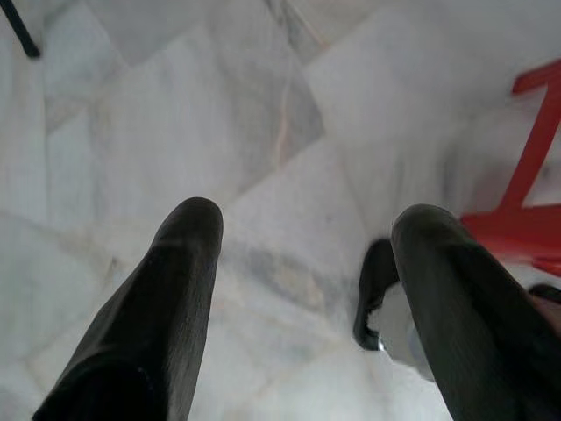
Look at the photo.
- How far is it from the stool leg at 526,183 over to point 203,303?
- I get 55.5 cm.
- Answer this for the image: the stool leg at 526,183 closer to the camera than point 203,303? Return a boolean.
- false
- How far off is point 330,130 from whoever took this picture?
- It's about 64.7 cm away.
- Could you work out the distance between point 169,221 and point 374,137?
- The distance is about 59.7 cm.
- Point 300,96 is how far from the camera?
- It's about 65.4 cm away.
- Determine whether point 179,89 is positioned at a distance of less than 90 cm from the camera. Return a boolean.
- true
